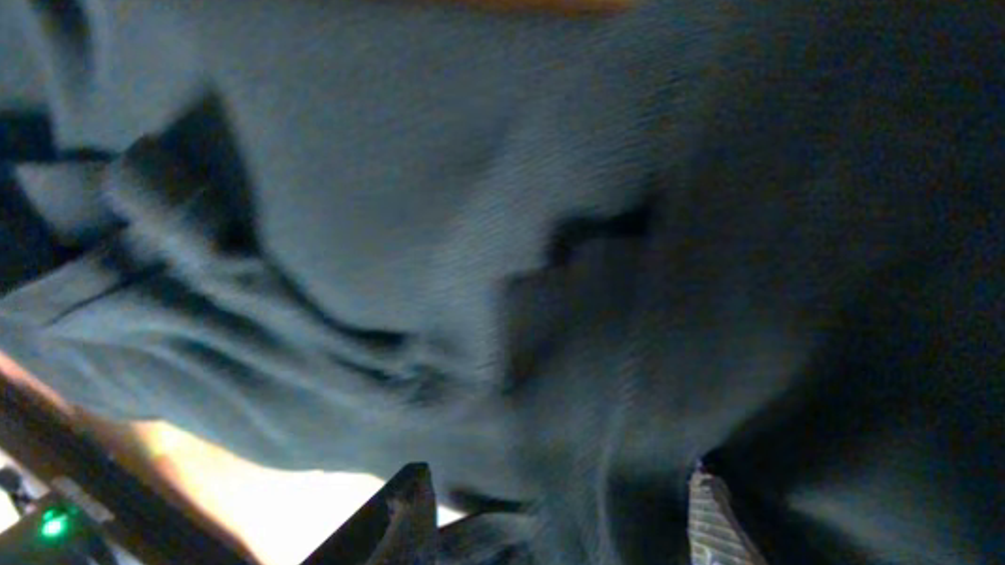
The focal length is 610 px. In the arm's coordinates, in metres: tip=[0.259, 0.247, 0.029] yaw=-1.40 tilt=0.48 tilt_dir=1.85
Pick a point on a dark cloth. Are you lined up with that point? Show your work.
Dark cloth: pixel (742, 225)
Spot straight below the gripper: (598, 450)
Gap right in the picture ≈ 0.016 m
Gap up in the picture ≈ 0.042 m
Picture right, in the arm's axes = (cos(yaw), sin(yaw)) = (cos(-1.40), sin(-1.40)) = (0.170, -0.985)
Picture up, in the arm's axes = (-sin(yaw), cos(yaw)) = (0.985, 0.170)
Move = gap right · picture right + gap up · picture up = 0.016 · (0.170, -0.985) + 0.042 · (0.985, 0.170) = (0.044, -0.009) m
Goal = tip + move = (0.259, 0.247) + (0.044, -0.009) = (0.303, 0.238) m
Length of the move = √(0.044² + (-0.009)²) = 0.045 m
Lined up (within 0.02 m)? 0.045 ≥ 0.02, so no
